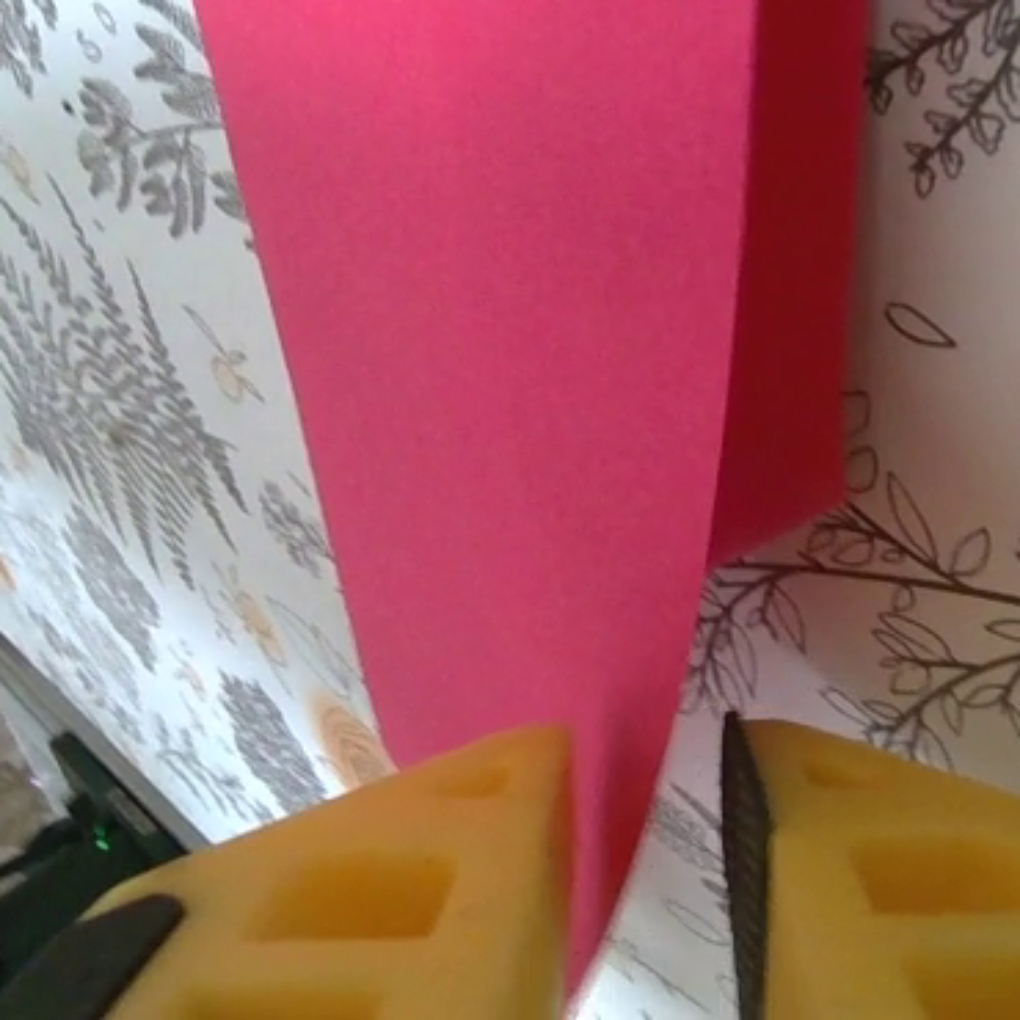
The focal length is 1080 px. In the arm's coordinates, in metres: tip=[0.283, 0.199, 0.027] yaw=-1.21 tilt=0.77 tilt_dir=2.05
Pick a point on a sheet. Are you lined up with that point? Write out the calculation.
Sheet: at (494, 219)
Going straight down, the gripper lands at: (783, 654)
Error right in the picture: about -0.029 m
Error up in the picture: about 0.040 m
Picture right, in the arm's axes = (cos(yaw), sin(yaw)) = (cos(-1.21), sin(-1.21)) = (0.353, -0.936)
Picture up, in the arm's axes = (-sin(yaw), cos(yaw)) = (0.936, 0.353)
Move = error right * picture right + error up * picture up = -0.029 * (0.353, -0.936) + 0.040 * (0.936, 0.353) = (0.027, 0.041) m
New position = tip + move = (0.283, 0.199) + (0.027, 0.041) = (0.310, 0.240) m
Distance to move = sqrt(0.027^2 + 0.041^2) = 0.049 m
Lined up (within 0.02 m)? 0.049 >= 0.02, so no
